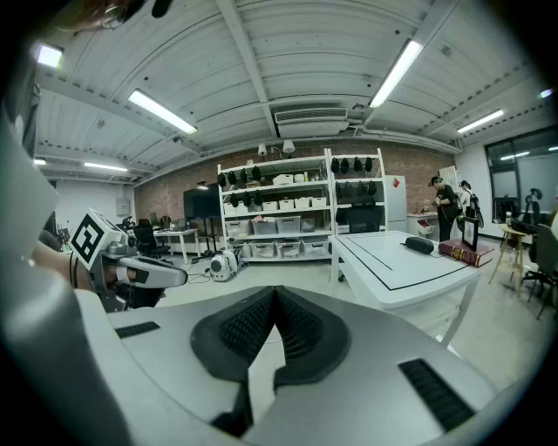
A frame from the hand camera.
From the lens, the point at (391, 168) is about 8.1 ft away.
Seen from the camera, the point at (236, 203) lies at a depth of 7.6 ft.
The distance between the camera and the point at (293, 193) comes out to 9.1 ft.
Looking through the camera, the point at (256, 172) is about 7.1 ft away.
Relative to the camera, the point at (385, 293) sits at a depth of 0.8 ft.
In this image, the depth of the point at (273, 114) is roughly 6.8 ft.
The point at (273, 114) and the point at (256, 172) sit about 4.0 ft from each other.
